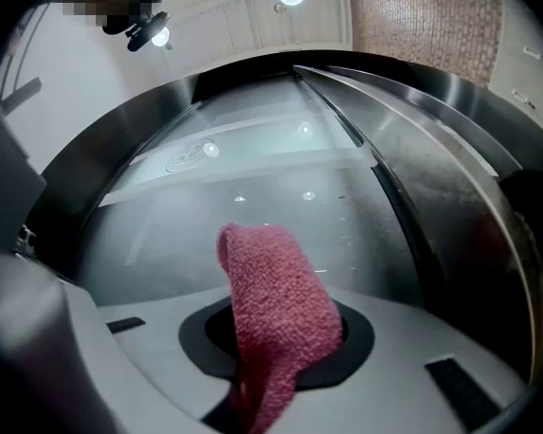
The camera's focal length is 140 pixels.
**Question:** Compute the depth of the cloth in camera coordinates. Give it in m. Just the number.
**Answer:** 0.052

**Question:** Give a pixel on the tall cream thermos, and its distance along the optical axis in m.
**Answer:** no tall cream thermos visible

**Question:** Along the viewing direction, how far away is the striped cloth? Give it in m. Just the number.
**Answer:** striped cloth not found

